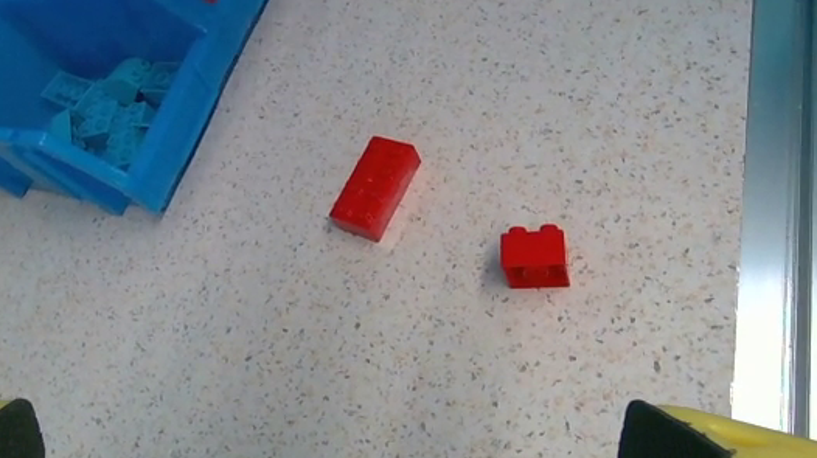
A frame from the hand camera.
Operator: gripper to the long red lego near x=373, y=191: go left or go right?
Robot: right
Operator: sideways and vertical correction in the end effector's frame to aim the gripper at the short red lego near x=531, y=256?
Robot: 10.3 centimetres to the right, then 8.6 centimetres down
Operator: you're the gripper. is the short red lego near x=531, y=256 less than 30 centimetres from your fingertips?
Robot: yes
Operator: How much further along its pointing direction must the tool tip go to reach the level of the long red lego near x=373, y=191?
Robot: approx. 27.7 centimetres
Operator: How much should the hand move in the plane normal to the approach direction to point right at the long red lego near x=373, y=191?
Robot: 2.7 centimetres to the right, then 8.7 centimetres down
